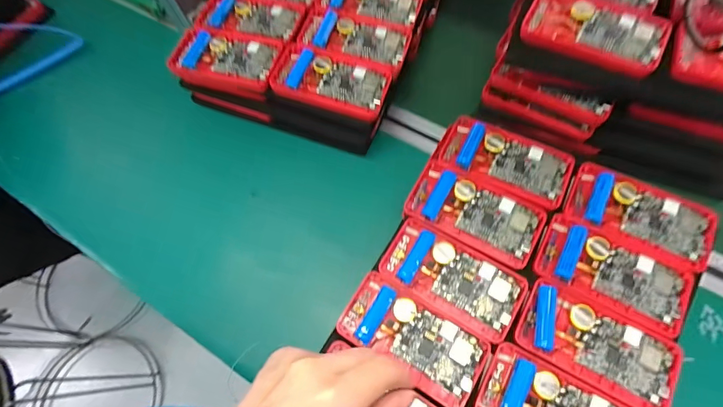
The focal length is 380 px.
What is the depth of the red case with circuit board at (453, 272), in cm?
34.2
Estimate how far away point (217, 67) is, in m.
0.414
